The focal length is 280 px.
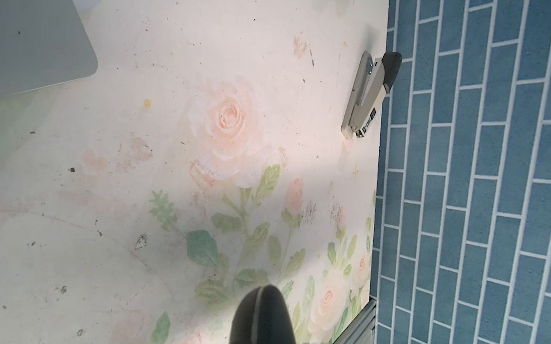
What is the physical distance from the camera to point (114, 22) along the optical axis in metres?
0.206

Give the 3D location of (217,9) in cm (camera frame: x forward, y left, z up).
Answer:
(27.4, 5.5, 14.2)

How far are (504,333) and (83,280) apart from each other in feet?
2.399

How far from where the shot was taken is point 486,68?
20.92 inches

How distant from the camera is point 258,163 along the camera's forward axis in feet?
1.101

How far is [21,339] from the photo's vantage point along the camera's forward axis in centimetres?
17.4

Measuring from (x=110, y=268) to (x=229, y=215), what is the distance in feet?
0.407

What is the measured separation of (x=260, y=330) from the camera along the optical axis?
0.082 metres

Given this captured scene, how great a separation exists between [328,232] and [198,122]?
0.308 metres

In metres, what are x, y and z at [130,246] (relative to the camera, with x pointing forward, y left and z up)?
(0.224, 0.118, -0.057)

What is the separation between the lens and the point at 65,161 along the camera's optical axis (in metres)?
0.187

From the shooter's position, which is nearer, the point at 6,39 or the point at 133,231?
the point at 6,39

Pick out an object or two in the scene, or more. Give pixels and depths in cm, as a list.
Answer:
- flat black mouse (262, 313): 8.7 cm

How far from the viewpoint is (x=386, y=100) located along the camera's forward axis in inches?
25.34

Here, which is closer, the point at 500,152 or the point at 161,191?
the point at 161,191

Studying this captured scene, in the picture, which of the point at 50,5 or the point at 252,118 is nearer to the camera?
the point at 50,5

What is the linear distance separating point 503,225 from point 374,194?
0.774 feet

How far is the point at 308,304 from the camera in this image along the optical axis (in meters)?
0.459
